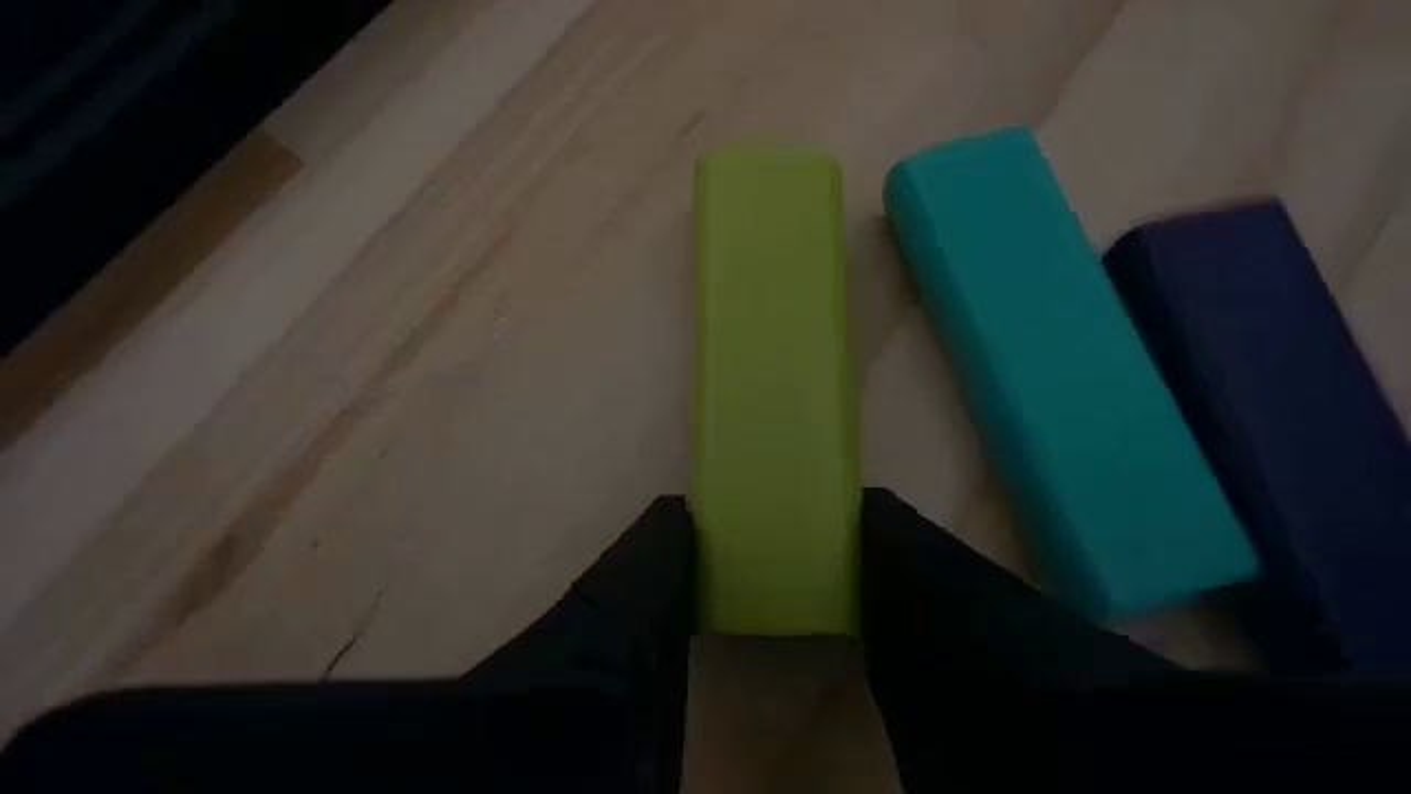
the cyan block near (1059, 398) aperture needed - 0.024 m
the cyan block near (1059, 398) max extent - 0.070 m
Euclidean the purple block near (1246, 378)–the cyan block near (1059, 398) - 0.025 m
